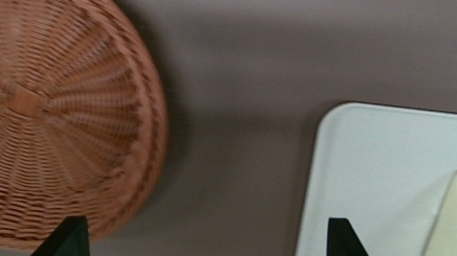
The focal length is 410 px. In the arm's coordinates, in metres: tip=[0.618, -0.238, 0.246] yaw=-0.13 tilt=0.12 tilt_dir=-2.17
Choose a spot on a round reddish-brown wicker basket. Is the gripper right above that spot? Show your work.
Round reddish-brown wicker basket: pixel (35, 108)
Spot straight below the gripper: (240, 79)
Offset right in the picture ≈ -0.205 m
Offset up in the picture ≈ -0.028 m
Picture right, in the arm's axes = (cos(yaw), sin(yaw)) = (cos(-0.13), sin(-0.13)) = (0.992, -0.130)
Picture up, in the arm's axes = (-sin(yaw), cos(yaw)) = (0.130, 0.992)
Move = offset right * picture right + offset up * picture up = -0.205 * (0.992, -0.130) + (-0.028) * (0.130, 0.992) = (-0.207, -0.001) m
Goal = tip + move = (0.618, -0.238) + (-0.207, -0.001) = (0.411, -0.239) m
Distance to move = sqrt((-0.207)^2 + (-0.001)^2) = 0.207 m
Lined up (within 0.02 m)? 0.207 >= 0.02, so no
